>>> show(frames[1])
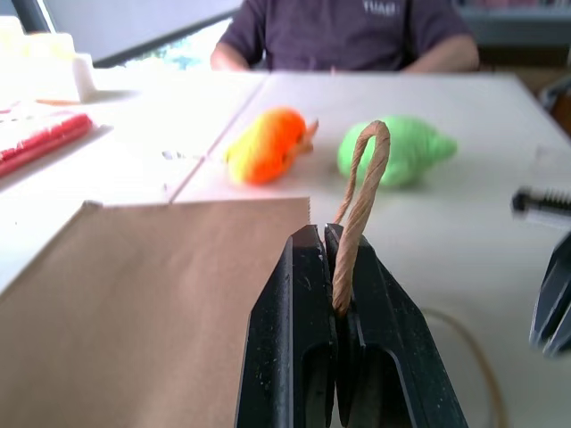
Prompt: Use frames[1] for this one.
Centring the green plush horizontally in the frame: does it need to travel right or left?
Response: Left.

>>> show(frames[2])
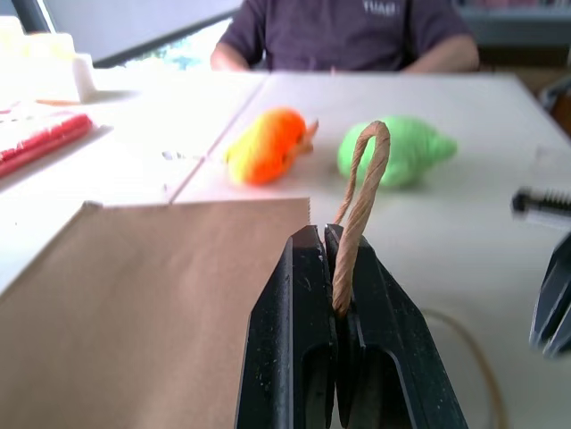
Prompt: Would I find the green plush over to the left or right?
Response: Right.

